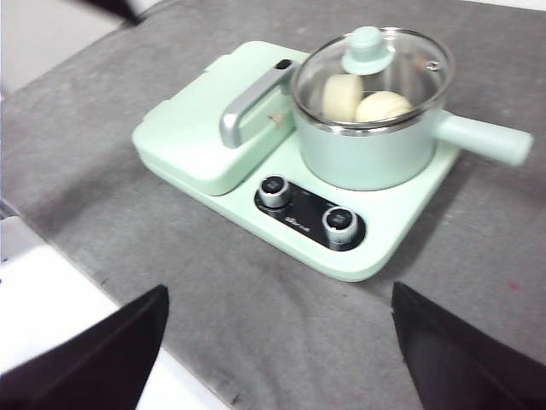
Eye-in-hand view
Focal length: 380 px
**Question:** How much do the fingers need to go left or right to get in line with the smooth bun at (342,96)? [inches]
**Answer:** right 2.7 in

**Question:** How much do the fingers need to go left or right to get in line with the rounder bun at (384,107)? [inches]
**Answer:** right 4.2 in

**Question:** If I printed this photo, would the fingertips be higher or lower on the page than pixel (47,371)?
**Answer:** higher

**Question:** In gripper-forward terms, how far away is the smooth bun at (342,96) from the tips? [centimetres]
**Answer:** 32.5 cm

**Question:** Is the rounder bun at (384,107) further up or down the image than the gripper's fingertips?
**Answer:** up

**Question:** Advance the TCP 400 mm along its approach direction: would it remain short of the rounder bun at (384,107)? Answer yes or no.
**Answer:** no

